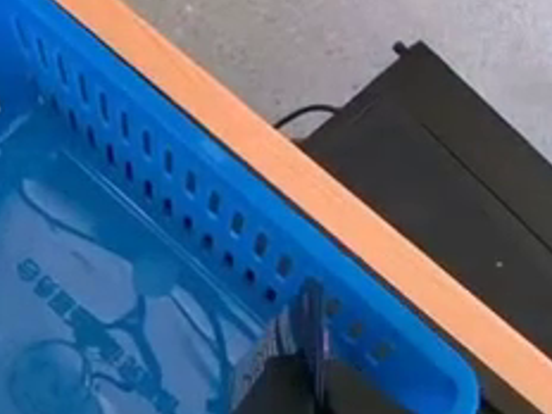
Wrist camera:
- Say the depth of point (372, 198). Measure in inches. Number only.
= 22.8
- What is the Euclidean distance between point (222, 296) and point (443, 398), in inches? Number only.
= 3.0
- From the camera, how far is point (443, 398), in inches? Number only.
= 6.0
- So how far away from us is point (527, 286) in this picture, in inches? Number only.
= 22.1
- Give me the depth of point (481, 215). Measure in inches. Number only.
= 22.7
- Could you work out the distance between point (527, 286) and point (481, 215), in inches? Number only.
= 2.4
